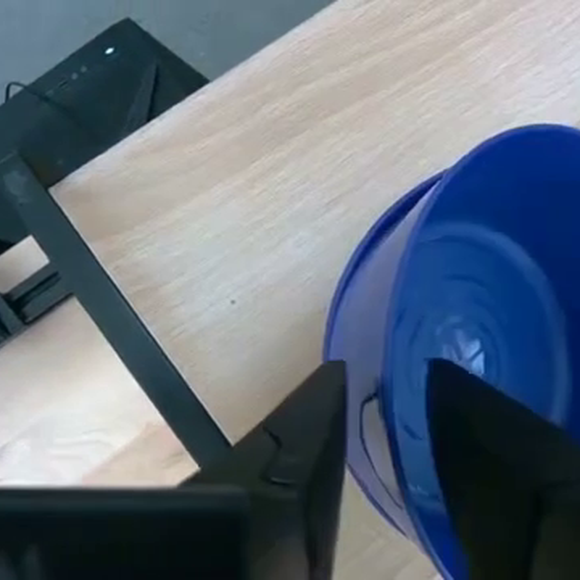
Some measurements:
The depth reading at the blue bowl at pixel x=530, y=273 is seven inches.
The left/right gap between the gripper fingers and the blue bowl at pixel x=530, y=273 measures two inches to the right.
